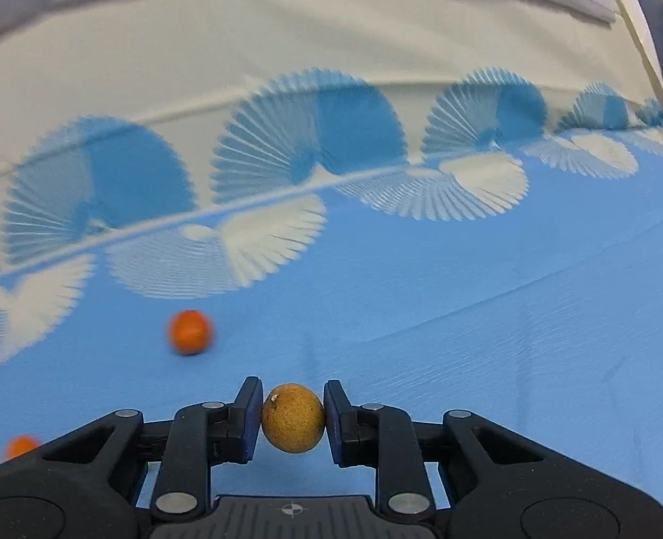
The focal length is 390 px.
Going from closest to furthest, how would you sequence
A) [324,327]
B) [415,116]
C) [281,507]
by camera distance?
[281,507]
[324,327]
[415,116]

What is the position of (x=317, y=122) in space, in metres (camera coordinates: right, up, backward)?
(-0.016, 0.195, -0.499)

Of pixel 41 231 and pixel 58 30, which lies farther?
pixel 41 231

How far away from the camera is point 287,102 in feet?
1.563

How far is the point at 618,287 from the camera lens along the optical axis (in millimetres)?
312

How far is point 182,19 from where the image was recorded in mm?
394

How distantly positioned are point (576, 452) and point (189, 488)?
0.247 meters

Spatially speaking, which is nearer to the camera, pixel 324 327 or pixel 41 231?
pixel 324 327

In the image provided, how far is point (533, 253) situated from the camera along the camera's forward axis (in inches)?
14.44

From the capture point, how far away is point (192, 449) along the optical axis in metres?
0.071

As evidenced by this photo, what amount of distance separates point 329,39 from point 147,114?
0.830 ft

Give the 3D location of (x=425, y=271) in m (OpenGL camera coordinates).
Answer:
(0.089, -0.001, -0.364)

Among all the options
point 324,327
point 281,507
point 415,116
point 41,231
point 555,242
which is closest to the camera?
point 281,507

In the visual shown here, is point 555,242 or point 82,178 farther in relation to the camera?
point 82,178

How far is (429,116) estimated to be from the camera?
0.542 meters

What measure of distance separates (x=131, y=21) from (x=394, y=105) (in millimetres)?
370

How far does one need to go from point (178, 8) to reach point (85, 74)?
0.141 m

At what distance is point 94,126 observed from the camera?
405mm

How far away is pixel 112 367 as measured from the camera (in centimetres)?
30.6

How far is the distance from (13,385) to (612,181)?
0.815 metres

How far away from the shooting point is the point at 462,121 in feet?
1.842

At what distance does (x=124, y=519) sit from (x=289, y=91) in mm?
504

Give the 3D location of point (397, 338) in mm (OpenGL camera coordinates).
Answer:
(52, -53, -302)
